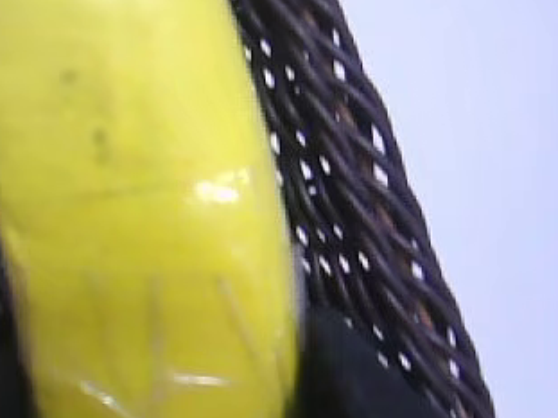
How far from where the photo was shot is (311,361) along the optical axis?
0.106 meters

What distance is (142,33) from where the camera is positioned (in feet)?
0.269

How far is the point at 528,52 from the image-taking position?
0.314 m

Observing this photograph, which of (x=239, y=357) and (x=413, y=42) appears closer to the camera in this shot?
(x=239, y=357)

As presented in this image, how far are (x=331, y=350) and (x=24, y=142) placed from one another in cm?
4.5

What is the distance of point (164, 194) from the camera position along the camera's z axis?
8.6cm

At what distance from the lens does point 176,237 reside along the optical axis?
3.43 inches

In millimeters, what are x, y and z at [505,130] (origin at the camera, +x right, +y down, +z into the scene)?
(75, -27, 309)

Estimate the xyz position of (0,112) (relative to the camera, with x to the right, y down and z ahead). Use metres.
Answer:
(-0.027, -0.009, 0.082)

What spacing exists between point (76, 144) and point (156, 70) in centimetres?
1.0

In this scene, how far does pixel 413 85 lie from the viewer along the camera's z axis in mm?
292

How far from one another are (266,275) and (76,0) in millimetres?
34

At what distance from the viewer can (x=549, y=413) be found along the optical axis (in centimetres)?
31.0

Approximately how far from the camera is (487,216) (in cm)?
30.3

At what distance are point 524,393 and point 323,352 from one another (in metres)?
0.218

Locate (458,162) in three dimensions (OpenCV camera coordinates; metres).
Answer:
(0.058, -0.015, 0.299)

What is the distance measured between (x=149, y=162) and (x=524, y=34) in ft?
0.834

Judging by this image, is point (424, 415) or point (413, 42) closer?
point (424, 415)

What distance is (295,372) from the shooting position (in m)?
0.102

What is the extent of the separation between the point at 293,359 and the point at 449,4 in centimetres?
22.3
